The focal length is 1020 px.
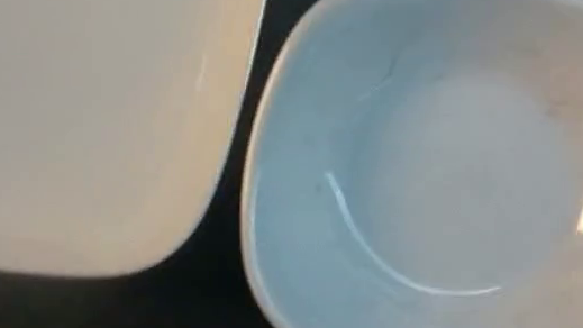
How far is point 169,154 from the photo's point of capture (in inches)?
12.99

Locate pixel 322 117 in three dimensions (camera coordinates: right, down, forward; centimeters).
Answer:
(1.0, -1.5, 31.8)

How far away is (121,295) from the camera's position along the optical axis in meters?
0.34

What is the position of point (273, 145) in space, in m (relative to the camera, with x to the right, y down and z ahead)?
(-0.005, -0.006, 0.306)

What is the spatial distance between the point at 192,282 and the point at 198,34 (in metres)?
0.08

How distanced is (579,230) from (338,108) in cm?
8.4

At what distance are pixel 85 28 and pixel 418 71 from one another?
0.11m

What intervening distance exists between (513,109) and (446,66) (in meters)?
0.03

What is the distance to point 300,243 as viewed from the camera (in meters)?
0.31

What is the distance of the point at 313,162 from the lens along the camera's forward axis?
319 millimetres

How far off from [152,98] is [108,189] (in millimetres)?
33

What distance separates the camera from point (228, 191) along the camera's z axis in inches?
13.10

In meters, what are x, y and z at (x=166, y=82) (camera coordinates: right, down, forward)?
(-0.041, -0.027, 0.335)

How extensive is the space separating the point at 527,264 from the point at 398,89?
0.07 m

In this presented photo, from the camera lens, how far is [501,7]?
312 mm

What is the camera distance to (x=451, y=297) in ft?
1.07

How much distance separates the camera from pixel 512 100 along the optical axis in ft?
1.07

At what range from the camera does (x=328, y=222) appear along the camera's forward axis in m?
0.32
